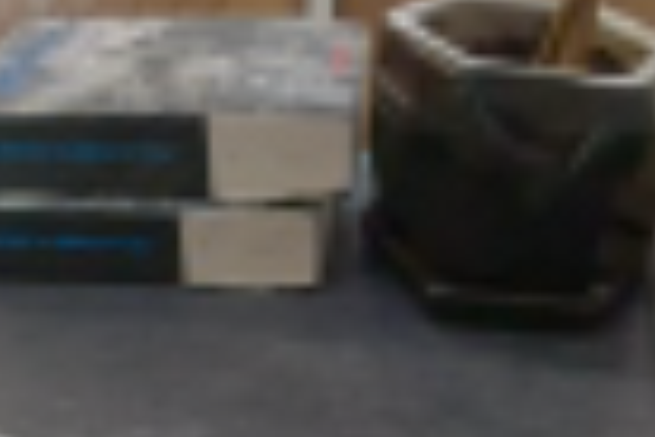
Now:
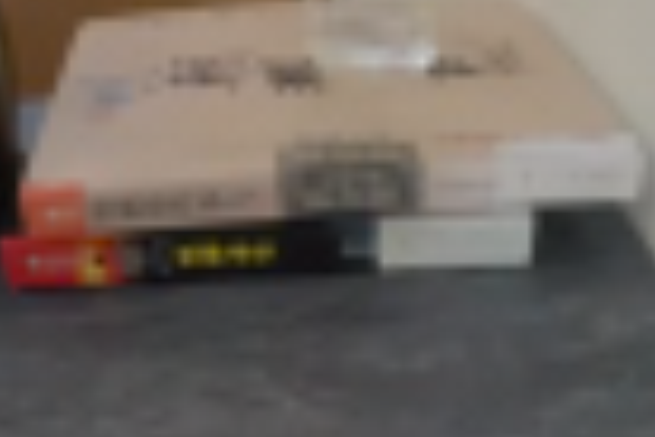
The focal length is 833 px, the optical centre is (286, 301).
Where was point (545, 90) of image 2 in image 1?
out of view
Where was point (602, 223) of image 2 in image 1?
out of view
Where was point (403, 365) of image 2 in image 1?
out of view
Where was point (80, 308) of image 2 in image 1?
out of view
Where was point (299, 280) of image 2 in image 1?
out of view
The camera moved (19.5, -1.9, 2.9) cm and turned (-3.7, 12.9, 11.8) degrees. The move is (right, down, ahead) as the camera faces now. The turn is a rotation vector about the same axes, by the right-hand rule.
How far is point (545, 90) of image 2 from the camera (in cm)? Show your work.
In image 1: out of view, so can't triangulate
Depth: about 33.4 cm
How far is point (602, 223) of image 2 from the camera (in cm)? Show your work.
In image 1: out of view, so can't triangulate
Depth: about 34.0 cm
